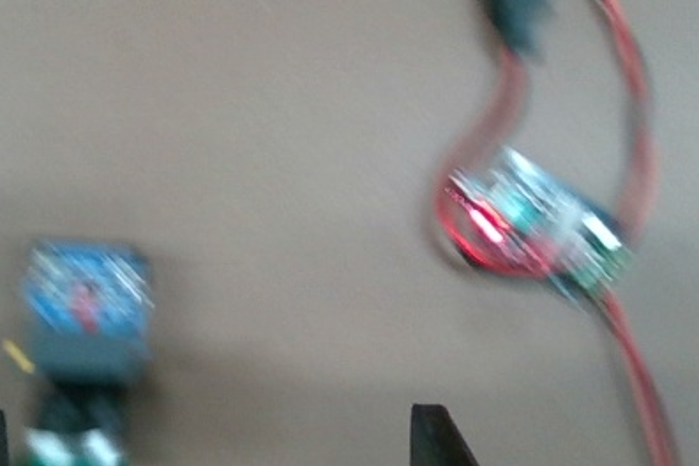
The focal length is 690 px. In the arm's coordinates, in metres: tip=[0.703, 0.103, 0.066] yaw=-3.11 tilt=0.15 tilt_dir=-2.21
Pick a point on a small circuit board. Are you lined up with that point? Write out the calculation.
Small circuit board: pixel (542, 226)
Spot straight below the gripper: (207, 348)
Gap right in the picture ≈ 0.121 m
Gap up in the picture ≈ 0.040 m
Picture right, in the arm's axes = (cos(yaw), sin(yaw)) = (cos(-3.11), sin(-3.11)) = (-1.000, -0.032)
Picture up, in the arm's axes = (-sin(yaw), cos(yaw)) = (0.032, -1.000)
Move = gap right · picture right + gap up · picture up = 0.121 · (-1.000, -0.032) + 0.040 · (0.032, -1.000) = (-0.120, -0.044) m
New position = tip + move = (0.703, 0.103) + (-0.120, -0.044) = (0.583, 0.059) m
Length of the move = √((-0.120)² + (-0.044)²) = 0.128 m
Lined up (within 0.02 m)? 0.128 ≥ 0.02, so no
